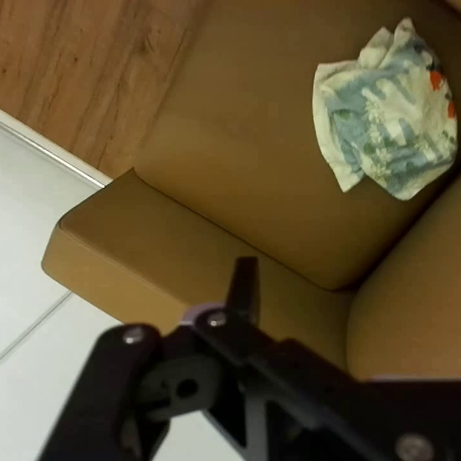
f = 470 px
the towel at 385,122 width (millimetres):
226
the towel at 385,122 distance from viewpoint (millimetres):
737
